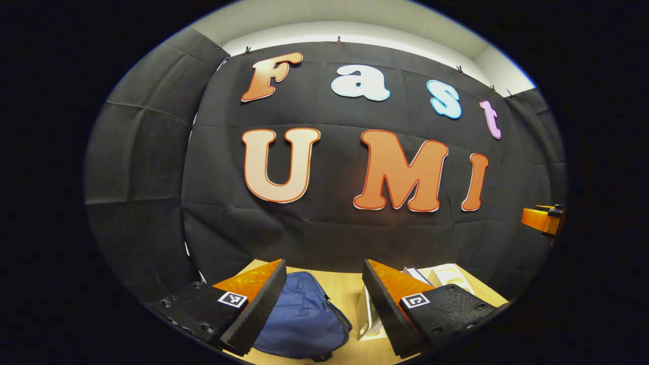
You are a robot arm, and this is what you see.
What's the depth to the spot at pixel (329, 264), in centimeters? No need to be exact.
The spot at pixel (329, 264) appears at a camera distance of 66cm.

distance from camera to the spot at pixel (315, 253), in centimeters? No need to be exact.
The distance between the lens and the spot at pixel (315, 253) is 66cm.

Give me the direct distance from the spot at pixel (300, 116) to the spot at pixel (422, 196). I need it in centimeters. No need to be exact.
The distance from the spot at pixel (300, 116) to the spot at pixel (422, 196) is 54cm.

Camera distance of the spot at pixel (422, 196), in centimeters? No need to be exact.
Measured from the camera, the spot at pixel (422, 196) is 50cm away.

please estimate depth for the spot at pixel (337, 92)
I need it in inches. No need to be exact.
Measured from the camera, the spot at pixel (337, 92) is 20in away.

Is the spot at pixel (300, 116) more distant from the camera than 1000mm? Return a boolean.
False

